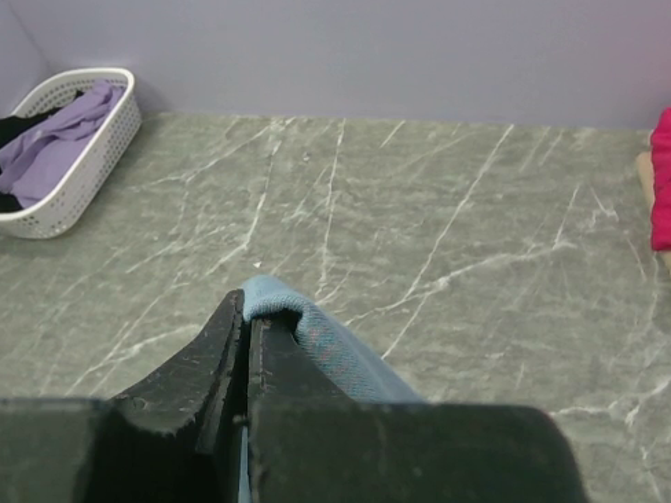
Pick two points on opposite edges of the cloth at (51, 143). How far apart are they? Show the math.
Real size ≈ 26.6 cm
Edges: (4, 191), (111, 84)
Size in the image = √((111 - 4)² + (191 - 84)²) = 151 px
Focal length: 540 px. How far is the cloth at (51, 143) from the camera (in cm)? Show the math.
Distance = focal length · real size / size in the image = 540 · 26.6 / 151 = 95.1 cm
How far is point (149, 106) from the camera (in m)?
1.011
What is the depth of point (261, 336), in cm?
10.8
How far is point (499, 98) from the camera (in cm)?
71.8
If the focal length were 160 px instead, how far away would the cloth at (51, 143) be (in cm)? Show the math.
Distance = focal length · real size / size in the image = 160 · 26.6 / 151 = 28.2 cm
